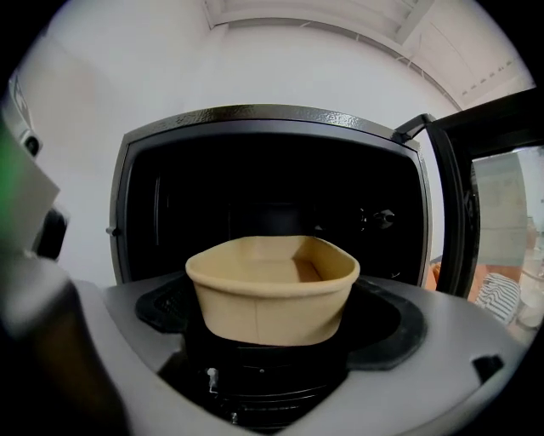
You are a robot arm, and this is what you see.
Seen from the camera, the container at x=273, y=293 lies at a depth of 2in.
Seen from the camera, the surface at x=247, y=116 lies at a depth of 4in.
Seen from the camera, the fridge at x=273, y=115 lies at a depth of 4in.
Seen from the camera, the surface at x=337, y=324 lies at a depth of 3in.
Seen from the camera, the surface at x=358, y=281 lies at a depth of 3in.
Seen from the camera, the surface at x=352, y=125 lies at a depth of 4in.
